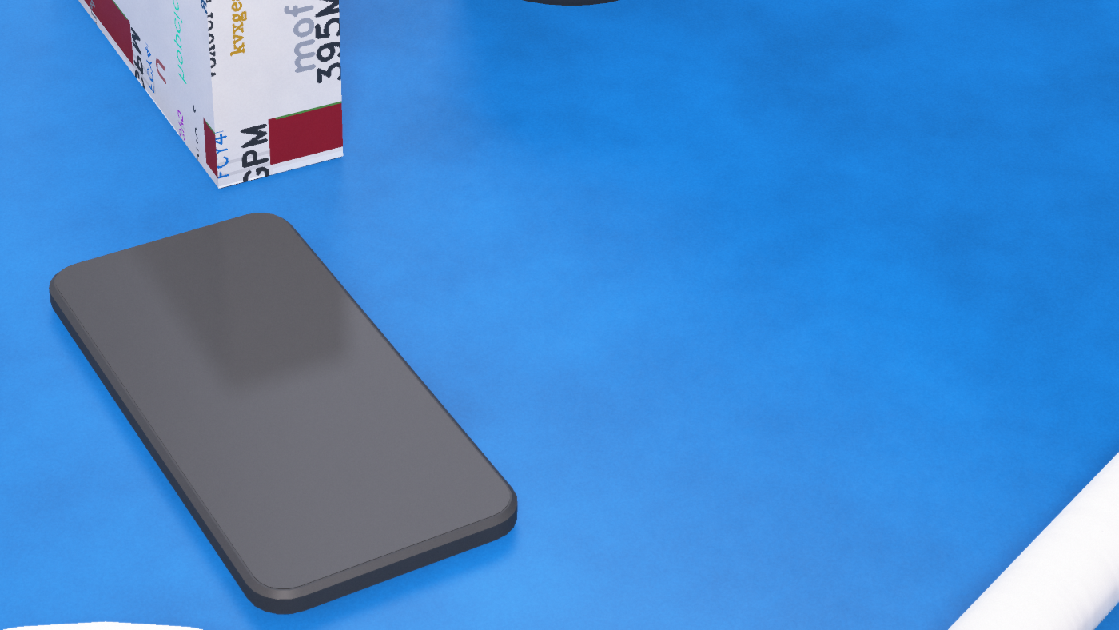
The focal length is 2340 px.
Please compute the straight-line distance between pixel [218, 104] and pixel [581, 624]. Measure in cm. Just the number. Answer: 21.6
Say how far the phone at [280, 412] is from pixel [794, 7]. Measure in cm. Just the number. Answer: 28.5
distance from pixel [966, 15] to pixel [734, 297]? Measure in cm. Just the number. Answer: 19.2
How far apart, point to point, are pixel [257, 293] and pixel [161, 462]? Measure in cm. Just the number. Answer: 7.2
Depth-wise, pixel [581, 624] or pixel [257, 293]: which comes first? Answer: pixel [581, 624]
